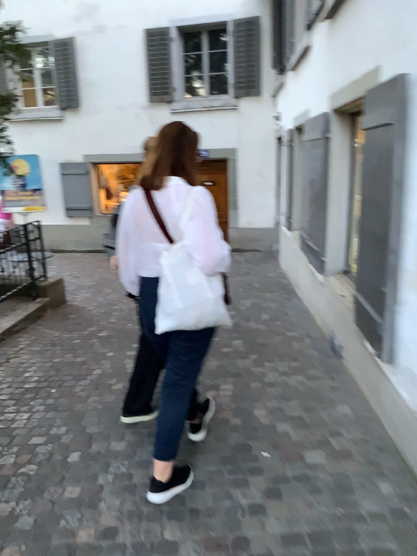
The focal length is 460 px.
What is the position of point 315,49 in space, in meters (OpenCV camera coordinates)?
(1.04, -2.15, 4.48)

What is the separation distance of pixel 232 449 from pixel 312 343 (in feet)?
6.00

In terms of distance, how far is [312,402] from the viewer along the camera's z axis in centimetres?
297

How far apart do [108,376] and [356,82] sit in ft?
9.20

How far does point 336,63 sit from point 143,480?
131 inches

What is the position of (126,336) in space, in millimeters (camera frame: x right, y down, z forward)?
(-811, 643, 4598)

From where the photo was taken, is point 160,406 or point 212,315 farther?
point 160,406

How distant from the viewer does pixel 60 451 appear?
8.55ft

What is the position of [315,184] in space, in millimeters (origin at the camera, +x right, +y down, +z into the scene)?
(1048, -852, 4520)

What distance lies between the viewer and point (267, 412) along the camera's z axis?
2879 millimetres

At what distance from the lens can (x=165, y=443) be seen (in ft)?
6.85

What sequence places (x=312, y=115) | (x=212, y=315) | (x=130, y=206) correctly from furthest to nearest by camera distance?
(x=312, y=115) → (x=130, y=206) → (x=212, y=315)

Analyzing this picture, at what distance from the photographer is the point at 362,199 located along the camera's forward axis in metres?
2.80

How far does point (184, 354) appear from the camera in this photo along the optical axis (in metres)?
2.01

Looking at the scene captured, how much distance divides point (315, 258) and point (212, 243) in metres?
3.01

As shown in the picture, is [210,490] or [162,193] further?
[210,490]

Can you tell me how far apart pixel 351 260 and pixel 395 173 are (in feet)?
5.85

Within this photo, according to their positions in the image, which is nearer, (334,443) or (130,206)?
(130,206)

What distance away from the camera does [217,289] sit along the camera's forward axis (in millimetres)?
1850

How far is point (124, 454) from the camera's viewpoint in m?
2.55

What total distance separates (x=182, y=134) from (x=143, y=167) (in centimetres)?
21

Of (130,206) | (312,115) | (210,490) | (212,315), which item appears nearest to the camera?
(212,315)

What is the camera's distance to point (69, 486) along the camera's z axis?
7.48 feet
